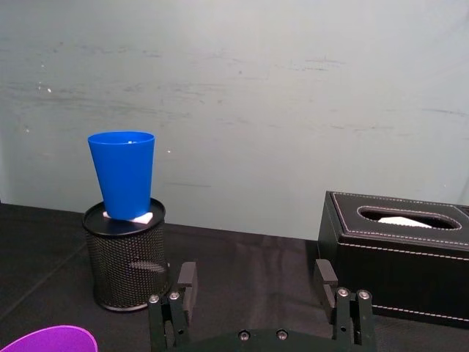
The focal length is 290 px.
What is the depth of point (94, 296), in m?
0.320
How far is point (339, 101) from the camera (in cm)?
67.0
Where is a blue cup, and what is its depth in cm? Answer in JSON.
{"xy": [123, 172], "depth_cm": 26.7}
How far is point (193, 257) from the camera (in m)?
0.400
